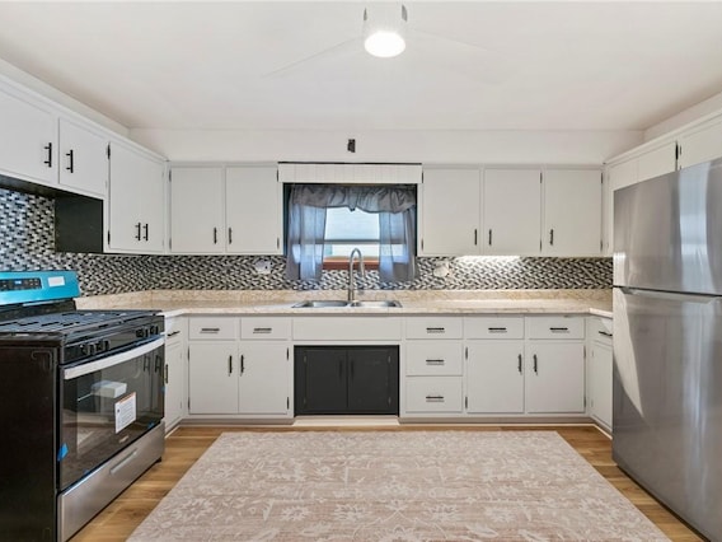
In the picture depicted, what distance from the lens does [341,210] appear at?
13.1ft

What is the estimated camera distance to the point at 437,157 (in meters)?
3.74

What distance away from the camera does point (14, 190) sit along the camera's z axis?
103 inches

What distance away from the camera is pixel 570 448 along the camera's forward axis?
2890mm

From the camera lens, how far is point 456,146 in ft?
12.3

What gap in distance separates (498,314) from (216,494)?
229cm

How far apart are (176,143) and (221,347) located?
184cm

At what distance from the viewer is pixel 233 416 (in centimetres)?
339

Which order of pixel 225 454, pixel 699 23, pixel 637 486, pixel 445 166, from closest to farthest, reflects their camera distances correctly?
pixel 699 23
pixel 637 486
pixel 225 454
pixel 445 166

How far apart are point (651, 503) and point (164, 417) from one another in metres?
2.98

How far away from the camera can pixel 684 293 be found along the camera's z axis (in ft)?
6.55

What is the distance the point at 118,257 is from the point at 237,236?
953 millimetres

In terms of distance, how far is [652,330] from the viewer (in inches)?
87.5

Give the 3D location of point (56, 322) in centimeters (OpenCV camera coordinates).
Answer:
(-154, 26, 223)

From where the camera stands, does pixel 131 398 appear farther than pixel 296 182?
No

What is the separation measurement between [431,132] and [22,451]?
11.1 feet

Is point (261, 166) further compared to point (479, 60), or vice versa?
point (261, 166)

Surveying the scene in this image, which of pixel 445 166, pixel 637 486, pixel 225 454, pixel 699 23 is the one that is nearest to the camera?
pixel 699 23

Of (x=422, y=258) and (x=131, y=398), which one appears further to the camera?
(x=422, y=258)

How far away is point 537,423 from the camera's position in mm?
3379

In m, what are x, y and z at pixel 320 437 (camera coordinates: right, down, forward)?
(-0.29, 1.20, 3.12)

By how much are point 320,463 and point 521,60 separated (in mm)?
2670

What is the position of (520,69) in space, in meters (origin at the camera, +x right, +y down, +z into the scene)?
(0.94, -1.19, 2.52)
